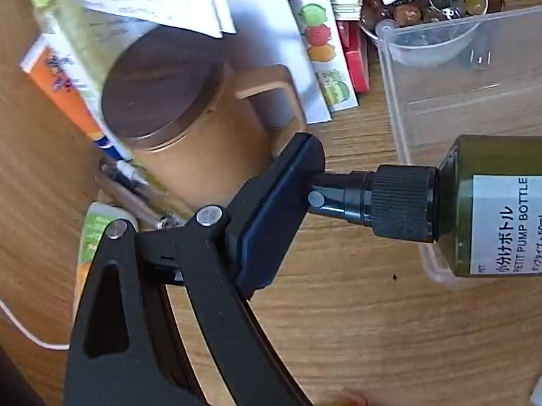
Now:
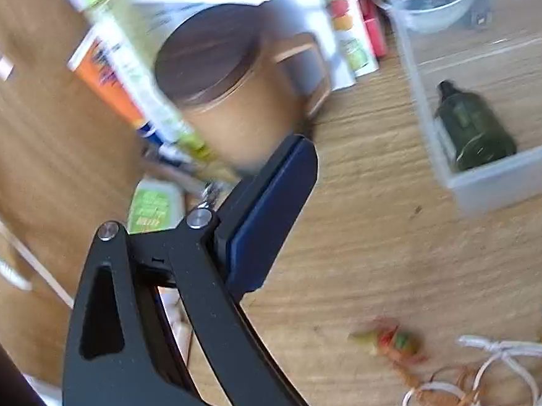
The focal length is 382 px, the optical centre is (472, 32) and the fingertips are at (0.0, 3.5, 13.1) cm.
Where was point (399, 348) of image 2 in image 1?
out of view
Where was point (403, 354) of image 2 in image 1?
out of view
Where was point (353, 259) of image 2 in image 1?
[319, 323]
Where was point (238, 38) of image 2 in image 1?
[195, 68]
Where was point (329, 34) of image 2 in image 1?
[304, 66]
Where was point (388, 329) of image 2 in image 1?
[357, 402]
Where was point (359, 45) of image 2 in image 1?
[340, 78]
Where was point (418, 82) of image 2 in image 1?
[401, 126]
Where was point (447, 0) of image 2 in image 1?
[444, 37]
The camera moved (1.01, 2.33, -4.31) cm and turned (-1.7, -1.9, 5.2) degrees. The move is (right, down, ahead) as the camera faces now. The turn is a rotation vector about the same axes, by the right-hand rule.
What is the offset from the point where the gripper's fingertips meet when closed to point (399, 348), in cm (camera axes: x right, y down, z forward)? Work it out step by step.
Same point in image 1: out of view, so can't triangulate
Depth by eye ≈ 15.6 cm
Right of the camera ≈ -4.1 cm
Down from the camera ≈ 17.9 cm
From the fingertips = (right, down, depth) - fingertips = (-4.1, 17.9, 15.6) - (0.0, 3.5, 13.1) = (-4.1, 14.4, 2.5) cm
Would the fingertips close on that exact spot? no
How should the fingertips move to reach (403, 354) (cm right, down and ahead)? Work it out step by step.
Same point in image 1: out of view, so can't triangulate
Depth by eye ≈ 15.5 cm
Right of the camera ≈ -3.9 cm
Down from the camera ≈ 18.3 cm
From the fingertips = (right, down, depth) - fingertips = (-3.9, 18.3, 15.5) - (0.0, 3.5, 13.1) = (-3.9, 14.8, 2.4) cm
Would the fingertips close on that exact spot? no
